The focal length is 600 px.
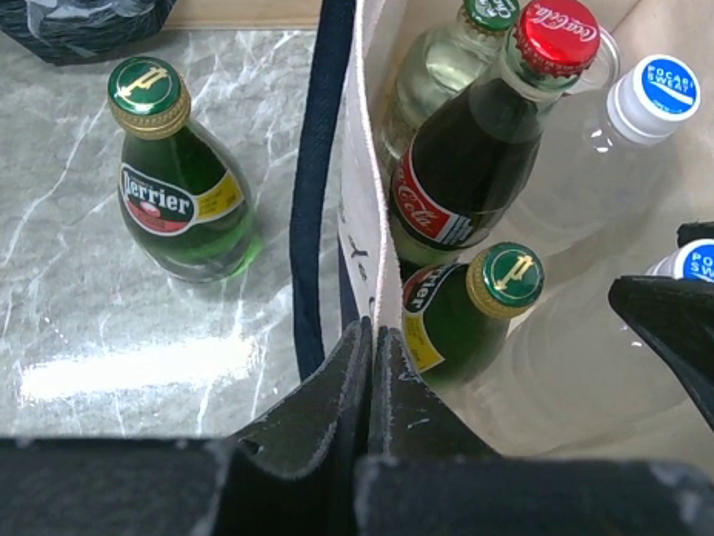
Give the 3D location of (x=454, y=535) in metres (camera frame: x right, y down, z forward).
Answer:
(0.005, 0.014, 0.031)

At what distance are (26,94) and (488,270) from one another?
351 mm

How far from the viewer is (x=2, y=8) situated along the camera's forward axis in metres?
0.384

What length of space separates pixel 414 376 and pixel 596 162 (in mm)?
195

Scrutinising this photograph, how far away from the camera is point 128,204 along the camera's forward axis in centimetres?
29.3

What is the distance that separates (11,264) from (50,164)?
0.069 metres

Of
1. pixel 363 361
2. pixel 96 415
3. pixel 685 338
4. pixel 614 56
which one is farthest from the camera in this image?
pixel 96 415

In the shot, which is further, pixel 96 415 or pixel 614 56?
pixel 96 415

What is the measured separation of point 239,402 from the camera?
378 millimetres

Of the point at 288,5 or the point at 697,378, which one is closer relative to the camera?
the point at 697,378

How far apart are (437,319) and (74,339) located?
0.235 m

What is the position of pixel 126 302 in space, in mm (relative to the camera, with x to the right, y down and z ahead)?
(-143, 22, 387)

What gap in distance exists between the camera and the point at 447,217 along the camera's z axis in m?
0.276

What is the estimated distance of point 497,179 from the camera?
252 mm

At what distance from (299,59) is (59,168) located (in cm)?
18.0

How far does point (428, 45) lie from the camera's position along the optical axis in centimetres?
31.2

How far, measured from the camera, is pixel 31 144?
40.7cm

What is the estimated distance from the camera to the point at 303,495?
46 mm

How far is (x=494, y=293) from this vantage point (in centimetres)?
21.9

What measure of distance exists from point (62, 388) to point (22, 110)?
0.187 m

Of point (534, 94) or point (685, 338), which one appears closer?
point (685, 338)

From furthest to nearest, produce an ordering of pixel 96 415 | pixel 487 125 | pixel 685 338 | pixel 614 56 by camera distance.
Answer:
pixel 96 415, pixel 614 56, pixel 487 125, pixel 685 338

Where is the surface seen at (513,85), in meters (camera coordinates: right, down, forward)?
(0.053, -0.061, 0.199)
